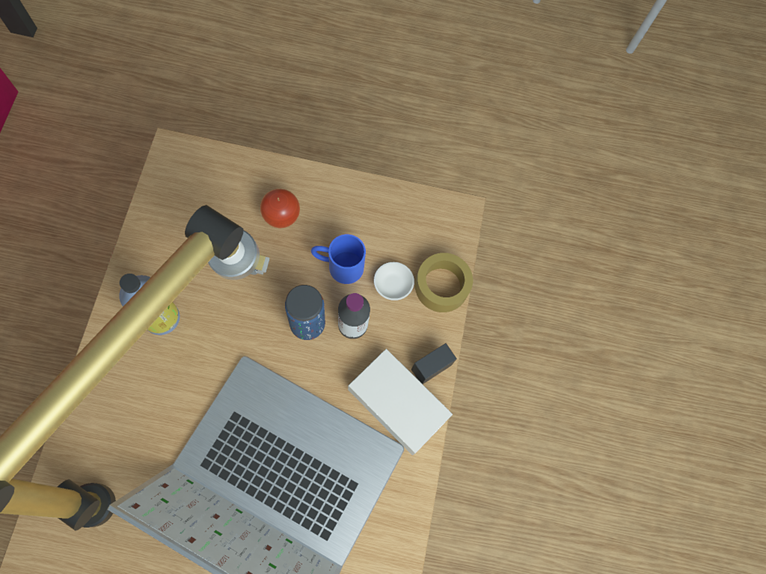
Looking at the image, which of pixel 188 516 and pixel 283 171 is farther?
pixel 283 171

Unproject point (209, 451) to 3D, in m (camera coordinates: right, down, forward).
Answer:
(-0.313, 0.296, 1.220)

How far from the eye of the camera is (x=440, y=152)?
7.342 ft

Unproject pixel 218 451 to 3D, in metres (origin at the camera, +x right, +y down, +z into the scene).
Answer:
(-0.297, 0.297, 1.222)

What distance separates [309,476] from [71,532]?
0.419 meters

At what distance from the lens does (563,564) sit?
186.2 centimetres

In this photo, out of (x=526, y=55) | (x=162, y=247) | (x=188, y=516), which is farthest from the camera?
(x=526, y=55)

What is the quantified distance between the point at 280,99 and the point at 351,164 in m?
0.332

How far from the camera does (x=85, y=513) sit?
1.074 metres

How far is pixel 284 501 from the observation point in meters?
1.202

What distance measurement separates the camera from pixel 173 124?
2206 mm

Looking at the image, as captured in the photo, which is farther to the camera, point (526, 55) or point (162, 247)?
point (526, 55)

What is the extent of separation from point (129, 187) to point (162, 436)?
1.138 metres

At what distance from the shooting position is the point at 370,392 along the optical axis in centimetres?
123.4

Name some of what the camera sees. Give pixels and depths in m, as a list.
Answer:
- bowl [393,281]: 1.353 m
- laptop [266,481]: 1.210 m

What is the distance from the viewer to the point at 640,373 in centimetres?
204.6

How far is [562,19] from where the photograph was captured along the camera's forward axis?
7.997ft

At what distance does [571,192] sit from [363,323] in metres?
1.243
